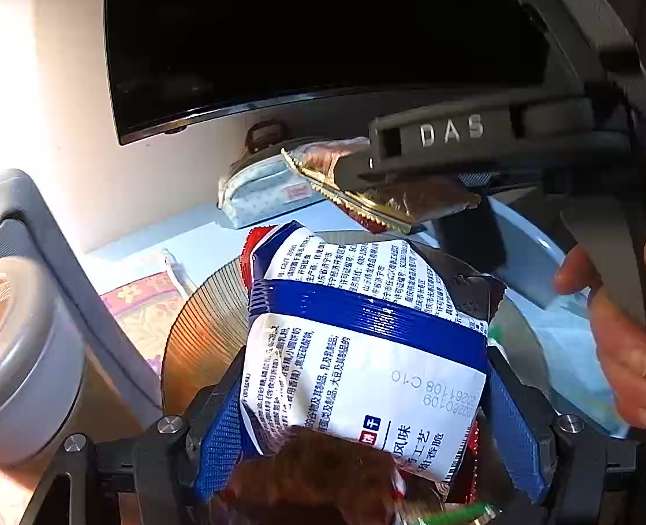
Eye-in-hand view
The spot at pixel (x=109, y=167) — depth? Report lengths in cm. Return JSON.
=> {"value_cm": 39.6}
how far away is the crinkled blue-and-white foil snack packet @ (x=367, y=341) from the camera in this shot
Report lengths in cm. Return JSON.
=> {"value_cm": 8.9}
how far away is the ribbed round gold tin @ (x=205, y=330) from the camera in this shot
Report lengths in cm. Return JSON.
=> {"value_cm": 27.9}
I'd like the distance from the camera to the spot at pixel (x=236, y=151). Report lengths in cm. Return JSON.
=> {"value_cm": 49.6}
